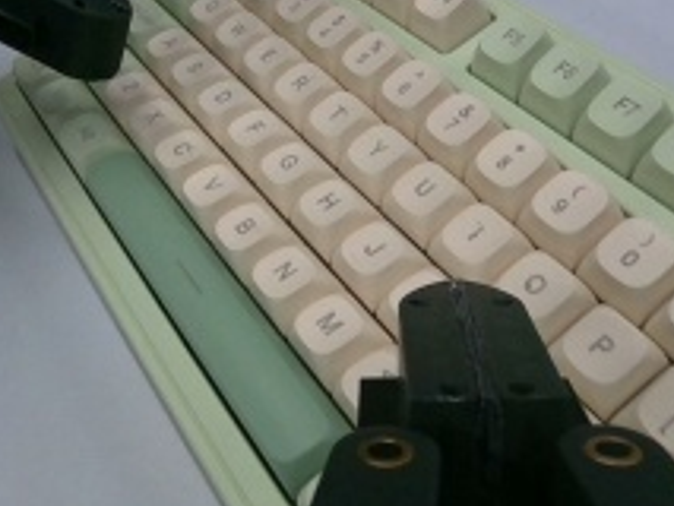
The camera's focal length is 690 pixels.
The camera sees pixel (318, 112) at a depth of 189 mm.
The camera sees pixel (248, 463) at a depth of 141 mm.
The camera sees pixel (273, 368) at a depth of 148 mm.
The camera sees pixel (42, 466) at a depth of 179 mm.
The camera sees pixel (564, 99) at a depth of 162 mm.
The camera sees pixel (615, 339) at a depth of 128 mm.
